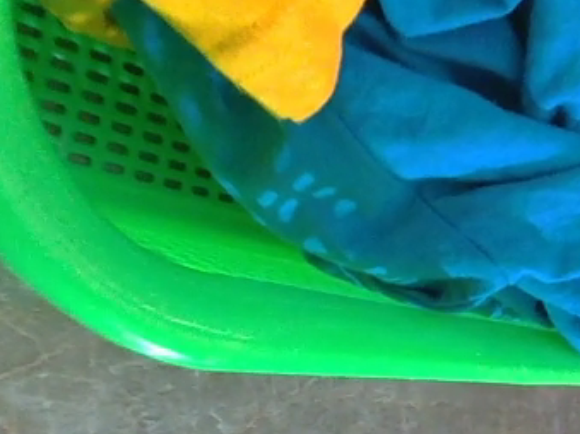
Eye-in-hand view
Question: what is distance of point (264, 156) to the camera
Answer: I'd estimate 17.2 cm.

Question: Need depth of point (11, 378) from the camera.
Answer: The camera is 19.1 cm from point (11, 378).

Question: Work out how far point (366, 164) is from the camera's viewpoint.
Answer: That's 17.0 cm.

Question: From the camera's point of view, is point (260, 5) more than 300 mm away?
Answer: No

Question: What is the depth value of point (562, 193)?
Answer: Depth: 17.1 cm.

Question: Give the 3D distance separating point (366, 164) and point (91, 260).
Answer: Just about 8.3 cm.

